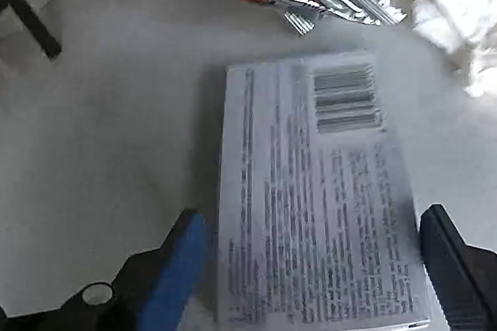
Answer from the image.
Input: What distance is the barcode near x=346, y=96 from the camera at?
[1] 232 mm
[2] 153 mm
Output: 2
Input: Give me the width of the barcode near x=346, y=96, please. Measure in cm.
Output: 2.3 cm
